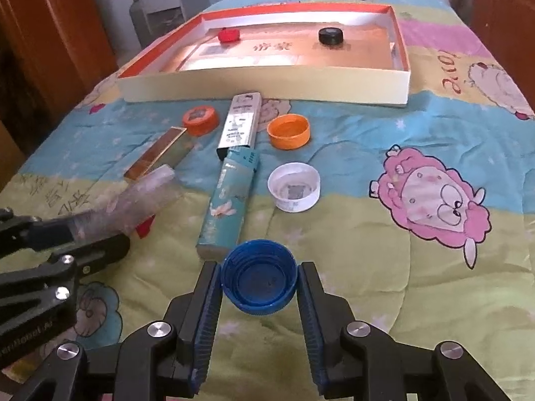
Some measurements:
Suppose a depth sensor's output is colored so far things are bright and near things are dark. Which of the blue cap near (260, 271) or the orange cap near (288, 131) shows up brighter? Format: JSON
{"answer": "the orange cap"}
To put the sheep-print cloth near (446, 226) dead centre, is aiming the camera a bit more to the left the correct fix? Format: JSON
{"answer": "no"}
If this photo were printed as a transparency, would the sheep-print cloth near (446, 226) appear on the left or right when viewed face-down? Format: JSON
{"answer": "left"}
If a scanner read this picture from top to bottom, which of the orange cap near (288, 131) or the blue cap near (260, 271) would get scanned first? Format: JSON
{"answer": "the orange cap"}
